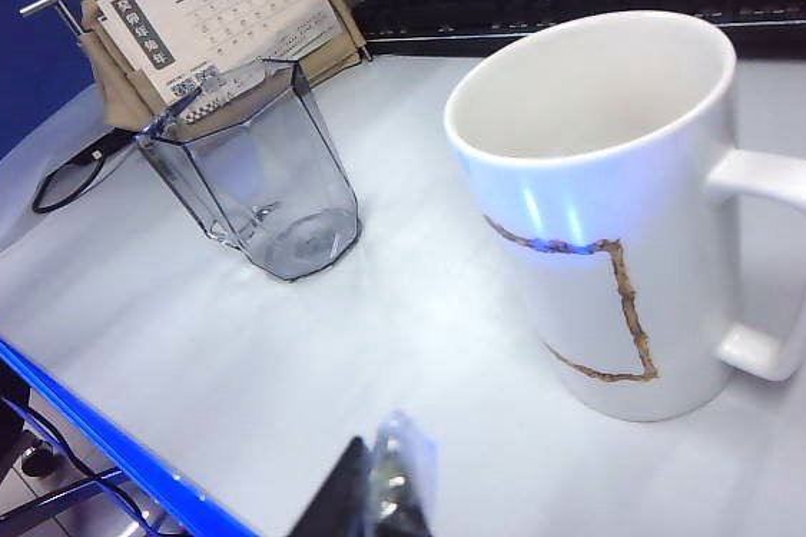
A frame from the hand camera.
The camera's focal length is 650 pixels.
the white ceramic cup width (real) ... 8.5 centimetres.
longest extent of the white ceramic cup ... 12.3 centimetres.
